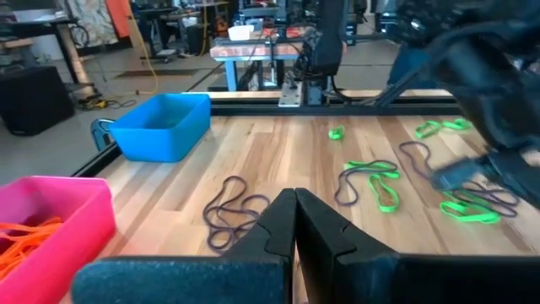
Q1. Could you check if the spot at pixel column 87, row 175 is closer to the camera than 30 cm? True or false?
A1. False

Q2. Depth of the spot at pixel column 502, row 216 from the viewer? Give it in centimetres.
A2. Depth: 32.2 cm.

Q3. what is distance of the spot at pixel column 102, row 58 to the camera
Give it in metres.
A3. I'd say 5.113 m.

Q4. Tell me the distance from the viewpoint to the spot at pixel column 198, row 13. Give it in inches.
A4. Depth: 207.7 in.

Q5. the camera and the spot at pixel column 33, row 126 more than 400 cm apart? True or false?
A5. False

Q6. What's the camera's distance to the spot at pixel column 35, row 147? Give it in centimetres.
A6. 254.4 cm.

